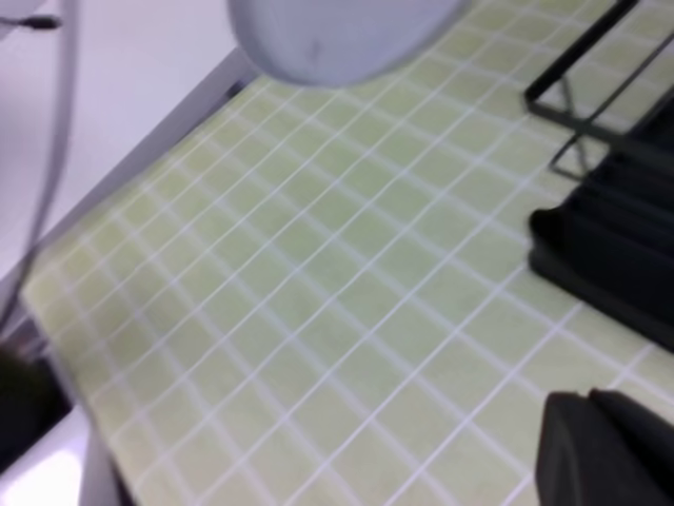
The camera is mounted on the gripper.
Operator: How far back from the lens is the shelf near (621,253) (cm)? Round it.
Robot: 40 centimeters
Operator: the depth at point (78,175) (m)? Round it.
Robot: 0.73 meters
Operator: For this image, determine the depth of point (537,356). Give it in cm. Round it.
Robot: 40 centimeters
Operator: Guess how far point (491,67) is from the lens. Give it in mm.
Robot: 579 millimeters
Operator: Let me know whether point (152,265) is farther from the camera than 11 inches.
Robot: Yes
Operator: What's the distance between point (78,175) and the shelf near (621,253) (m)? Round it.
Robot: 0.58 meters
